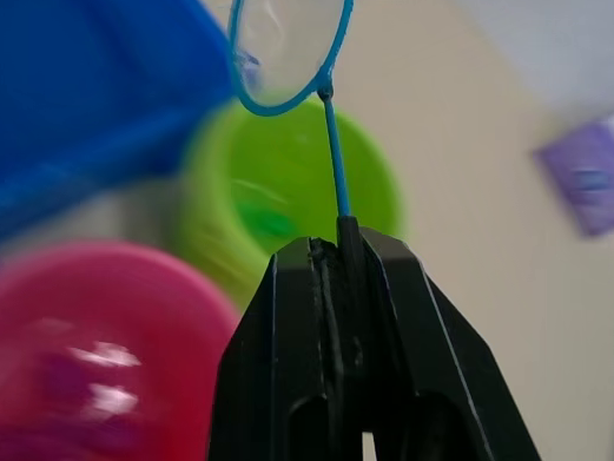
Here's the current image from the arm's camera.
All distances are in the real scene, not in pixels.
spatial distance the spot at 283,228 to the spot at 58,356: 0.131 meters
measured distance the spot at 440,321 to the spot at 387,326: 0.007 meters
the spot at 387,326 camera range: 0.065 meters
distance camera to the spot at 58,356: 0.199 meters
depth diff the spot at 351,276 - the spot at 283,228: -0.198 meters
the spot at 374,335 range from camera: 0.067 meters
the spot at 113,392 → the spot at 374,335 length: 0.178 meters
